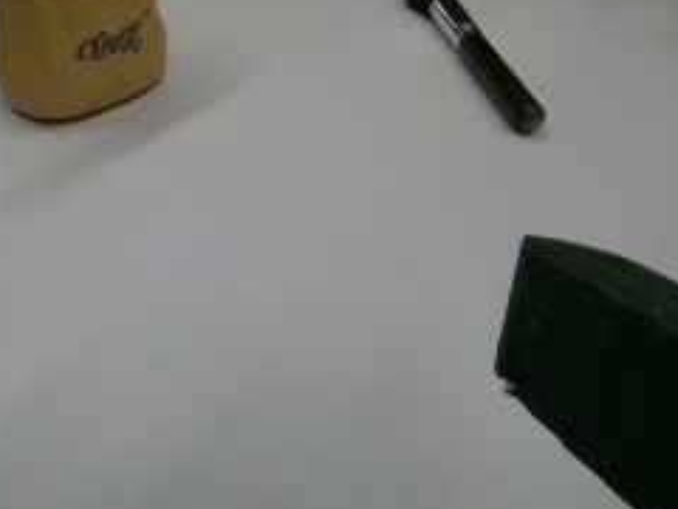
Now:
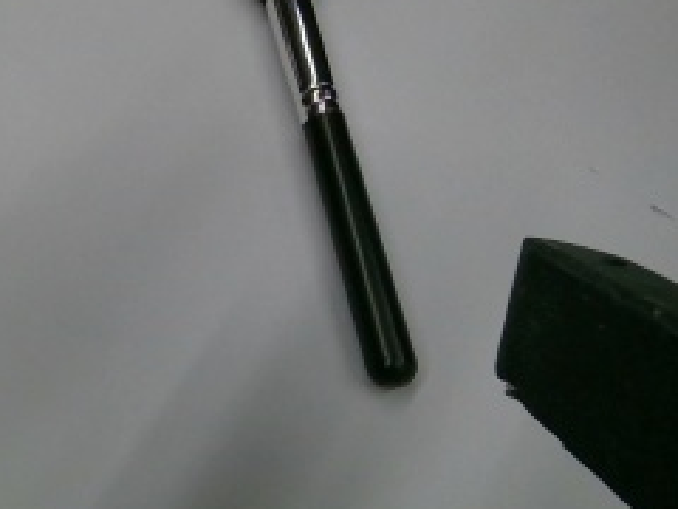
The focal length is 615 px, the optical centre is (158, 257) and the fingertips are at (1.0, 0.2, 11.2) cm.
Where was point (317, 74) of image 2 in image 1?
[463, 20]
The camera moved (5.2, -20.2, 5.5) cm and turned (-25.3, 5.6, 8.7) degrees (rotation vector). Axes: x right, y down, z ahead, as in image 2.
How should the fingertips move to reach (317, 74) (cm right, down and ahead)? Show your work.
Same point in image 1: (463, 20)
Lens distortion: small
Corrected for the turn = (463, 20) rotated by (25.3, -5.6, -8.7) degrees = (410, -424)
Parallax in y = -424 − 74 = -498 px
Pixels from centre = -424 − 257 = -681 px
Depth = (focal length × move down − pixels from centre × move ahead) ÷ parallax = (615 × (-20.2) − (-681) × 5.5) ÷ (-498) = (-12423 − (-3745.5)) ÷ (-498) = -8677.5 ÷ (-498) = 17.4 cm
Right of the camera = (x − centre x) × depth ÷ focal length = (317 − 158) × 17.4 ÷ 615 = 4.5 cm
Down from the camera = (y − centre y) × depth ÷ focal length = (74 − 257) × 17.4 ÷ 615 = -5.2 cm
From the fingertips = (right, down, depth) − fingertips = (4.5, -5.2, 17.4) − (1.0, 0.2, 11.2) = (3.5, -5.4, 6.2) cm
Between the fingers? no
